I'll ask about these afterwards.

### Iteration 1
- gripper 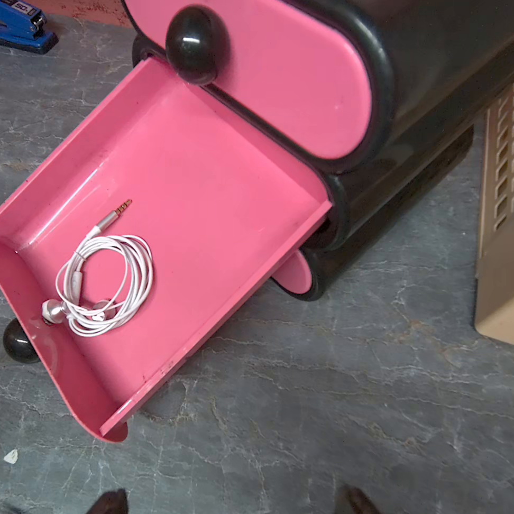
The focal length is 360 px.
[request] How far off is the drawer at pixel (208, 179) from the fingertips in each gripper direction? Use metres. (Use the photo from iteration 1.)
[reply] left by 0.015, up by 0.052 and forward by 0.197

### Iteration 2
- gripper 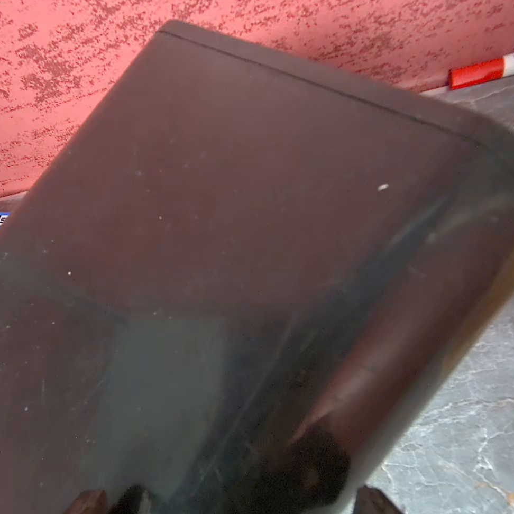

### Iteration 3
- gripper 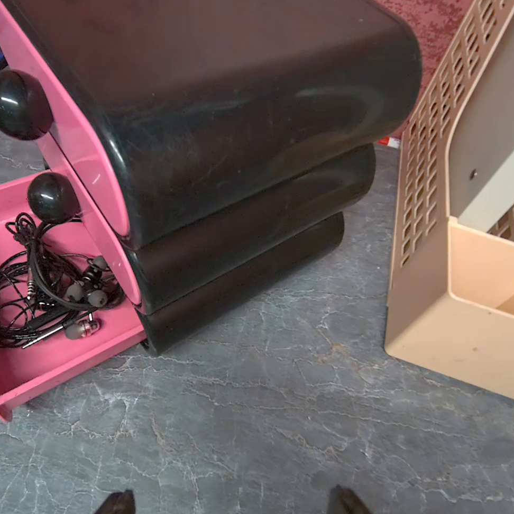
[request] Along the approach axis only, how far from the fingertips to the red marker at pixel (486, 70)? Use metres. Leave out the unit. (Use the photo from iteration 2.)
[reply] 0.288
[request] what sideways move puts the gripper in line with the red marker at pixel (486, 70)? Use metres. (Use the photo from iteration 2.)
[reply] right by 0.215
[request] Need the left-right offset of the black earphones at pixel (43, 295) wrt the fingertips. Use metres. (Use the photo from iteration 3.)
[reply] left by 0.140
